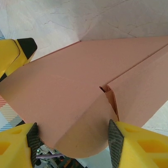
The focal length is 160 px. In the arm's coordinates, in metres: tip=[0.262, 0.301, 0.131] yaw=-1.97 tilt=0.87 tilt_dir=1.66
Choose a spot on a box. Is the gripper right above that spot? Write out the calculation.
Box: pixel (76, 84)
Where the gripper would land: (156, 50)
Offset right in the image ≈ -0.021 m
Offset up in the image ≈ 0.001 m
Image right, in the arm's axes = (cos(yaw), sin(yaw)) = (cos(-1.97), sin(-1.97)) = (-0.389, -0.921)
Image up, in the arm's axes = (-sin(yaw), cos(yaw)) = (0.921, -0.389)
Move = offset right · image right + offset up · image up = -0.021 · (-0.389, -0.921) + 0.001 · (0.921, -0.389) = (0.009, 0.019) m
Goal = tip + move = (0.262, 0.301) + (0.009, 0.019) = (0.271, 0.320) m
Distance to move = √(0.009² + 0.019²) = 0.021 m
Lined up (within 0.02 m)? 0.021 ≥ 0.02, so no
